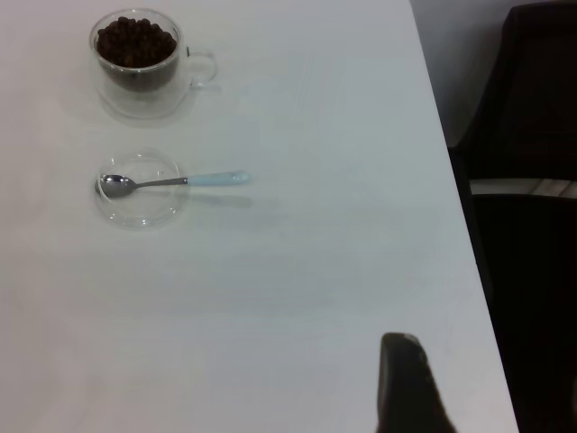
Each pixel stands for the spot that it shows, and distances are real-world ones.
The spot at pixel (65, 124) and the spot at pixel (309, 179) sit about 26cm from each other.
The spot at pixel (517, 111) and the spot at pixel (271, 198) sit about 47cm from each other.
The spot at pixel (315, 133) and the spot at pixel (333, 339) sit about 23cm from each other.
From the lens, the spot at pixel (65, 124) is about 57cm away.
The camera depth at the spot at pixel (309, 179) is 56cm.
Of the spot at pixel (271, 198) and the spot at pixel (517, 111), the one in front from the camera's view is the spot at pixel (271, 198).
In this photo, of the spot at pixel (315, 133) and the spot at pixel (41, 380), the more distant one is the spot at pixel (315, 133).
